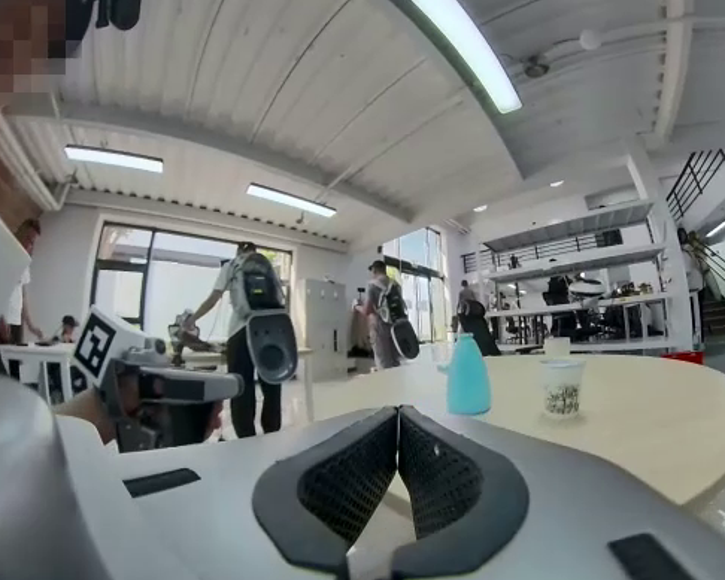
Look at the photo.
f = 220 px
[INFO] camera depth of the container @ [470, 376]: 35 cm
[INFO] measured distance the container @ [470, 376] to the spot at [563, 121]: 290 cm
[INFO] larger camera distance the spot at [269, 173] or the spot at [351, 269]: The spot at [351, 269]
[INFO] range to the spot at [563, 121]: 147 cm
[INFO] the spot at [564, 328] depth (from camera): 206 cm
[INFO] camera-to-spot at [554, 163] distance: 202 cm
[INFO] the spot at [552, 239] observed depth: 209 cm
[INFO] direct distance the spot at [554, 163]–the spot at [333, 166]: 282 cm
